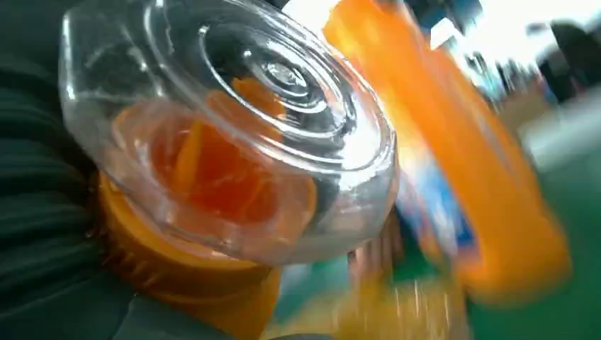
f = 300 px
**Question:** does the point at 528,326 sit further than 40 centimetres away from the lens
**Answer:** nope

